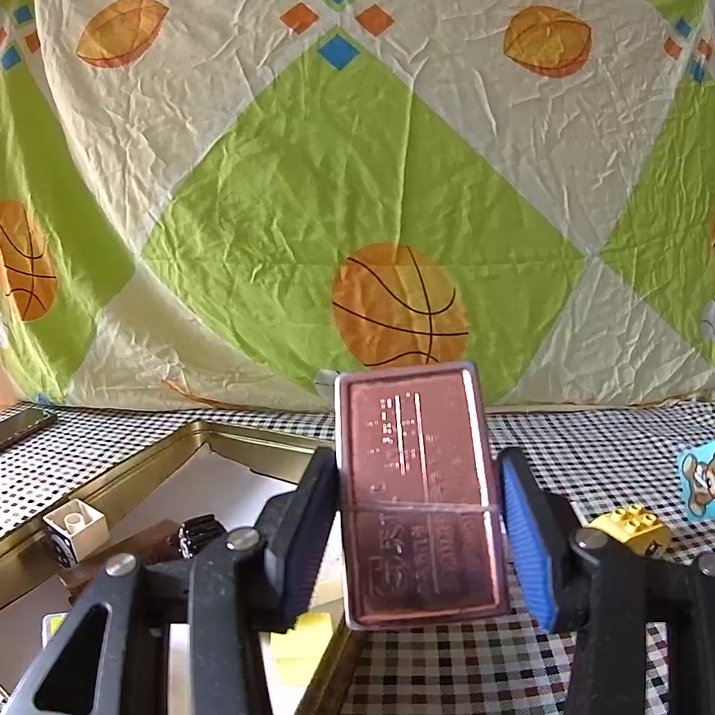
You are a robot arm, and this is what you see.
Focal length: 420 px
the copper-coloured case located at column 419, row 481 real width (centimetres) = 4
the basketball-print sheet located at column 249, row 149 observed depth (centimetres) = 39
